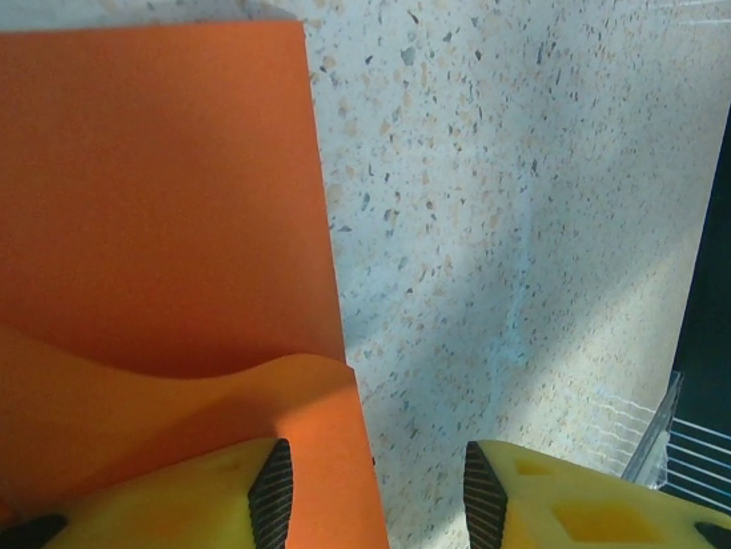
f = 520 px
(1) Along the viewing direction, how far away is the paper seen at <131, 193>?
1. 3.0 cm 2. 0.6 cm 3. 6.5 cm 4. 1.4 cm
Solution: 3
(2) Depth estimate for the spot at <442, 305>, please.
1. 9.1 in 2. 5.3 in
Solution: 2
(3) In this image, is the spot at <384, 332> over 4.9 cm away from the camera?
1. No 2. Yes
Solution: 2
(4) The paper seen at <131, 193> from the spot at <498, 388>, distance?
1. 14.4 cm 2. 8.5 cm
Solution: 1
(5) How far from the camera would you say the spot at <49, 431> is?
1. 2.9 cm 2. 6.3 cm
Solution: 2
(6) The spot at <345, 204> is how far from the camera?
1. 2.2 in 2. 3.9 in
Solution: 2
